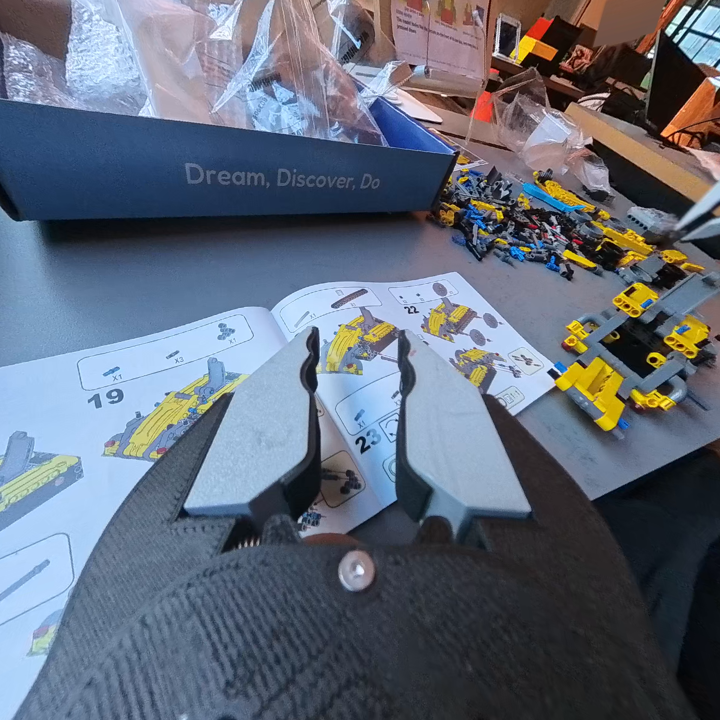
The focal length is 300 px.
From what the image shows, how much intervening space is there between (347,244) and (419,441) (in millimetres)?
211

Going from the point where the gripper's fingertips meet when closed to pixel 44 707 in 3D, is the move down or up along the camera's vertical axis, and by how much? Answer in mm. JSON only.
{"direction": "down", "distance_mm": 60}

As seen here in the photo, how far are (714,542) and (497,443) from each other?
362 millimetres

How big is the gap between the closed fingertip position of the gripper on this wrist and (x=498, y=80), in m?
2.436

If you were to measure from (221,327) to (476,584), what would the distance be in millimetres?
158

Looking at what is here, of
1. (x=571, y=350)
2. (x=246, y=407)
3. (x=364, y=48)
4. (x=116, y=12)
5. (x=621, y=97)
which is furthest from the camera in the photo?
(x=621, y=97)

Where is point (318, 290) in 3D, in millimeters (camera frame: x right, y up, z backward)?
(-27, 45, -197)

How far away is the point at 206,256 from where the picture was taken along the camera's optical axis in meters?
0.197

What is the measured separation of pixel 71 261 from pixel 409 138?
0.310 metres

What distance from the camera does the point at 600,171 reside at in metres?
0.558

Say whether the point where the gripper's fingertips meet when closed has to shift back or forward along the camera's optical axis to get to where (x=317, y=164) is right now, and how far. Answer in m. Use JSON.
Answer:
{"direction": "forward", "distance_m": 0.061}

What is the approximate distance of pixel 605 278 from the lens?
1.200ft

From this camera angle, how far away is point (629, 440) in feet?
0.686

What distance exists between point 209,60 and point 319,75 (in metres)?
0.091

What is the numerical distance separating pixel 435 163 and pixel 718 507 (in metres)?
0.432

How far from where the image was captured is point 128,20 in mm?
160

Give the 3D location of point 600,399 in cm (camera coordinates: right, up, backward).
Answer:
(15.6, -2.6, -19.6)

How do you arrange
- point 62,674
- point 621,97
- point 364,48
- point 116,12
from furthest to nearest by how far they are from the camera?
point 621,97, point 364,48, point 116,12, point 62,674

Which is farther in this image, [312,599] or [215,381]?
[215,381]

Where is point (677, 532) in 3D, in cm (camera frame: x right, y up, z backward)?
(28.6, -15.5, -27.2)

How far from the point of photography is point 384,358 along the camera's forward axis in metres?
0.180

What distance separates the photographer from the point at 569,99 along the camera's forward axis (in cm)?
177.2

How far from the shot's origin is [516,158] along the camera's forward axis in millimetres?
593

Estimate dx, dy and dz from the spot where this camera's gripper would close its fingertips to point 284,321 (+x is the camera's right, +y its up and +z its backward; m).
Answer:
(-0.045, 0.008, -0.027)

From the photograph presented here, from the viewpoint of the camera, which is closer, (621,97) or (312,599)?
(312,599)

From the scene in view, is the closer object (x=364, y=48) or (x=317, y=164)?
(x=317, y=164)

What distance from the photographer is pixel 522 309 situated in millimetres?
269
